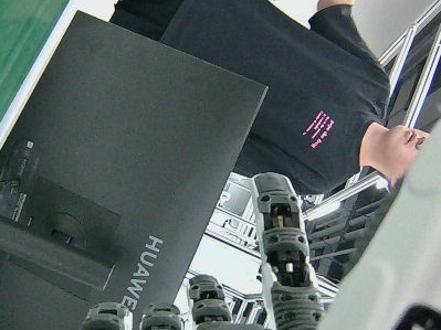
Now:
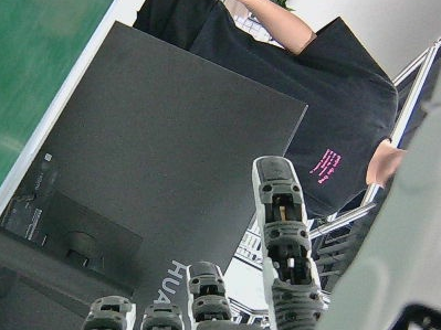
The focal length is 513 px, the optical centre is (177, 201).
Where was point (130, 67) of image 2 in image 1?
[104, 57]
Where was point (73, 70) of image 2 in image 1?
[40, 58]
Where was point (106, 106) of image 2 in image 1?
[83, 94]
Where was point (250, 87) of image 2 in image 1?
[215, 72]
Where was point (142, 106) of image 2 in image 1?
[115, 93]
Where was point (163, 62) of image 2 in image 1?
[133, 51]
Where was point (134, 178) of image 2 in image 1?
[111, 160]
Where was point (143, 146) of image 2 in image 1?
[118, 130]
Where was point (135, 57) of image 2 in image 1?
[107, 48]
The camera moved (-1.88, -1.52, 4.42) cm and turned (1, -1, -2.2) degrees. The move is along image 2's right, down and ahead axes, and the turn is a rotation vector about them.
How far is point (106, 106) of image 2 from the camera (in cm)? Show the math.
Same point in image 1: (83, 94)
Lens distortion: small
With the camera's turn undone = (83, 94) rotated by (-1, 1, 2.2) degrees = (97, 100)
Parallax in x = 97 - 106 = -9 px, too small to triangulate
Depth by eye ≈ 59.0 cm
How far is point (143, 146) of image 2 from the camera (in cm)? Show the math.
Same point in image 1: (118, 130)
Lens distortion: small
With the camera's turn undone = (118, 130) rotated by (-1, 1, 2.2) degrees = (130, 137)
Parallax in x = 130 - 143 = -13 px
Pixels from centre = 130 - 177 = -47 px
Depth = (focal length · move right - pixels from centre · move ahead) / parallax = (513 · (-1.88) - (-47) · 4.42) / (-13) = (-964.44 - (-207.74)) / (-13) = -756.7 / (-13) = 58.2 cm
